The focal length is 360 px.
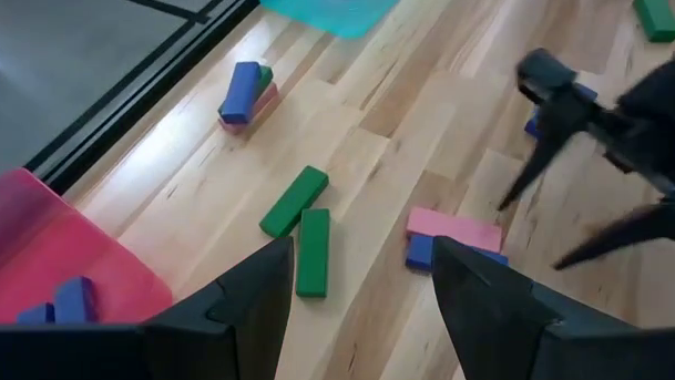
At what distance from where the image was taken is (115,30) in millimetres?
2003

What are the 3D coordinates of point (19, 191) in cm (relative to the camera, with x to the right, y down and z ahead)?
(-28.2, 0.1, 31.1)

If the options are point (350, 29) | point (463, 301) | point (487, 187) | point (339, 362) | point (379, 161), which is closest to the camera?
point (463, 301)

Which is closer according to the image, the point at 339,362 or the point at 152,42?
the point at 339,362

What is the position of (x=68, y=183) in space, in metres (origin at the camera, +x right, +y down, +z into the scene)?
(-0.282, -0.007, 0.369)

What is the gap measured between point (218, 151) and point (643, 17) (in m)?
0.502

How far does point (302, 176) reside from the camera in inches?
13.13

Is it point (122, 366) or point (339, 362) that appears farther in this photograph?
point (339, 362)

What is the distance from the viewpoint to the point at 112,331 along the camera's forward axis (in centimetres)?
3.5

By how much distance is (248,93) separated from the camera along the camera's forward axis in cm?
35.9

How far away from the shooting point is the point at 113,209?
1.154 ft

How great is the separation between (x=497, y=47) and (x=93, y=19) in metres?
2.474

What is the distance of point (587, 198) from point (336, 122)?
0.799 ft

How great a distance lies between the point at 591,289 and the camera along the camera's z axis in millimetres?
272

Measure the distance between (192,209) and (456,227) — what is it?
24.2cm

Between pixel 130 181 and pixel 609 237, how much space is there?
414mm

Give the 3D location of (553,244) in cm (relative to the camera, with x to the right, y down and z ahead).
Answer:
(17.7, 4.4, 29.3)

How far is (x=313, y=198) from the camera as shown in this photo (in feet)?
1.073

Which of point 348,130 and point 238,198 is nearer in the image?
point 238,198

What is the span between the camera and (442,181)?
0.333 m

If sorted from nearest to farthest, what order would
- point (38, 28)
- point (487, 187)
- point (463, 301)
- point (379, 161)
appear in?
point (463, 301) → point (487, 187) → point (379, 161) → point (38, 28)

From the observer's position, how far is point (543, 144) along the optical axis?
24.4 cm

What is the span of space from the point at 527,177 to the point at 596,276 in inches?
4.08
